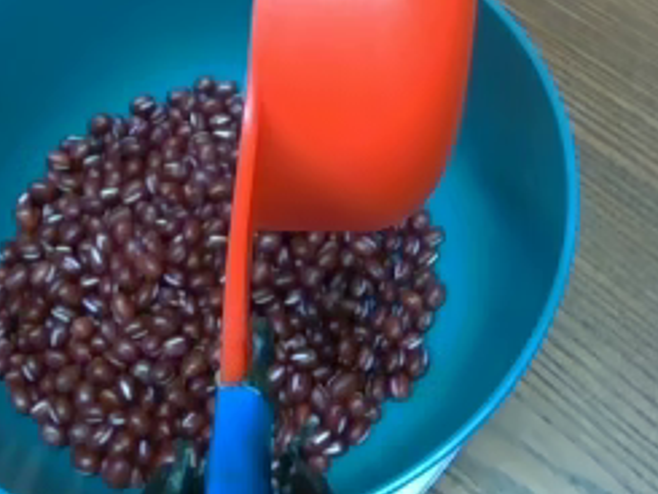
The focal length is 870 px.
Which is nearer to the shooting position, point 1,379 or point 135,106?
point 1,379

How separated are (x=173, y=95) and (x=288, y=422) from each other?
0.364ft

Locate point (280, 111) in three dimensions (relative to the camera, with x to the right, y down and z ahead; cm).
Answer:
(-0.7, -1.9, 11.8)

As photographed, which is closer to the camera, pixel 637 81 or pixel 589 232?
pixel 589 232

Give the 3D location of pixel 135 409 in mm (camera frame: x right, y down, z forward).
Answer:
(-50, 41, 223)

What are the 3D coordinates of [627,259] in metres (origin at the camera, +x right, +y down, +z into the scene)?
(0.099, 0.004, 0.301)

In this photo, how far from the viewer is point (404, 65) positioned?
4.66 inches

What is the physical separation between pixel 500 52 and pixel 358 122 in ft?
0.36

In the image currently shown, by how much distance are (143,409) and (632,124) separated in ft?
0.68

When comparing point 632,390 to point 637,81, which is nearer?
point 632,390

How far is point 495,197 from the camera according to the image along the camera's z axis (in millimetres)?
239

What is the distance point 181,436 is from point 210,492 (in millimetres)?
145

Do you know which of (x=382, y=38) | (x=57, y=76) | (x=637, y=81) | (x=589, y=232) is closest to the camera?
(x=382, y=38)

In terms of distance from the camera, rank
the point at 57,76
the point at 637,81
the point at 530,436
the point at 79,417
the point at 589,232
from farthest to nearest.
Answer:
1. the point at 637,81
2. the point at 589,232
3. the point at 530,436
4. the point at 57,76
5. the point at 79,417

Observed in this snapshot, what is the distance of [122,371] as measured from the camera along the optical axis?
8.97 inches

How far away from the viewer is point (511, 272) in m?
0.22

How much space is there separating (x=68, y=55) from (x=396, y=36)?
0.16 m

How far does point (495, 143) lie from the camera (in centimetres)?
23.4

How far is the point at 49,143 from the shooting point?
0.26 m

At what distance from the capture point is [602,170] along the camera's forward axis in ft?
1.04

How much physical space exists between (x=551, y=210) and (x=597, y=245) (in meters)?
0.11

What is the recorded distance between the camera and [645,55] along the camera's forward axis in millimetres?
339

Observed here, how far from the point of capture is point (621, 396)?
0.28 m
